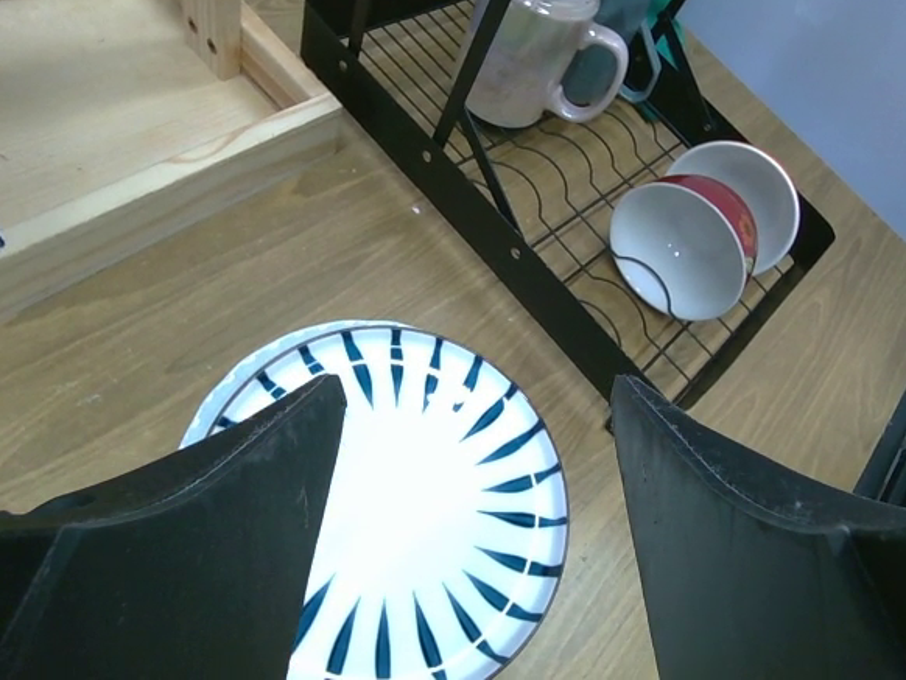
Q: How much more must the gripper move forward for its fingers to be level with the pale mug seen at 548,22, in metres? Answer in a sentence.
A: Projected onto the approach axis, the distance from the fingertips to the pale mug seen at 548,22 comes to 0.357 m.
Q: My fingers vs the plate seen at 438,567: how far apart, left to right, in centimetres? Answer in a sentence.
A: Relative to the jaws, the side-to-side position of the plate seen at 438,567 is 2.8 cm left.
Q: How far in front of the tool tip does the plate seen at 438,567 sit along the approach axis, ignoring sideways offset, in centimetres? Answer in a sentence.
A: Moving straight along its axis, the tool tip reaches the level of the plate seen at 438,567 after 2.4 cm.
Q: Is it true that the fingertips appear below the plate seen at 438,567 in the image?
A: No.
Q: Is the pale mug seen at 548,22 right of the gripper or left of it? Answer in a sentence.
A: The side of the gripper that the pale mug seen at 548,22 is on is the right.
